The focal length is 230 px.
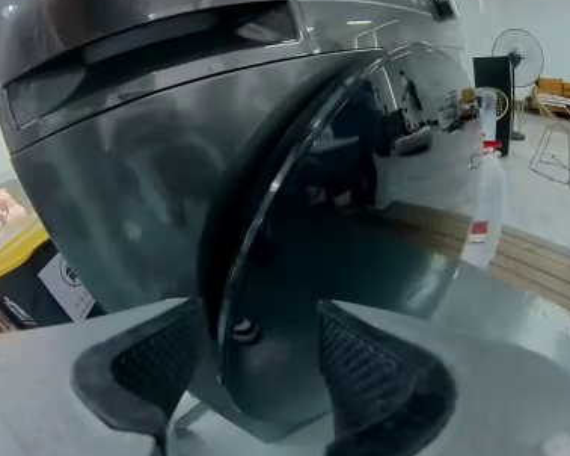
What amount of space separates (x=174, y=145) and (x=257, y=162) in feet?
0.183

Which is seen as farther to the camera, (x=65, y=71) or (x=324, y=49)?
(x=324, y=49)

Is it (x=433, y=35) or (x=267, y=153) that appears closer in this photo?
(x=267, y=153)

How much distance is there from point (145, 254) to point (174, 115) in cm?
9.2

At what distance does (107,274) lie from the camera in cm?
12.9

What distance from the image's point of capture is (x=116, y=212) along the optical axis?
11.6 centimetres

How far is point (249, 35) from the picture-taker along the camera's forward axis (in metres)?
0.119

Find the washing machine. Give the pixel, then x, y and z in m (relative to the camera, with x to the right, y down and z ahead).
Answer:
(142, 52), at (-0.090, -0.110, 0.101)

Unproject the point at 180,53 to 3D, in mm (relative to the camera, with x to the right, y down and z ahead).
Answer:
(-62, -104, 103)

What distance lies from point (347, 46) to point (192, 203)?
16.7 centimetres

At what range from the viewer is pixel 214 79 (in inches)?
4.37

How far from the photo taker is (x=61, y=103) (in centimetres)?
8.0

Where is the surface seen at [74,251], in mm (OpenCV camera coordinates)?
(-132, 20, 112)

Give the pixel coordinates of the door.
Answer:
(299, 215)

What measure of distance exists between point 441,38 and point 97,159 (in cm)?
39.9

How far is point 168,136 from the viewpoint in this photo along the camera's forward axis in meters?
0.113

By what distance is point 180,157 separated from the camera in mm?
121

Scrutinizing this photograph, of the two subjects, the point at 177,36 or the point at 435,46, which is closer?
the point at 177,36

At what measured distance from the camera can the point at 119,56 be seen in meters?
0.096
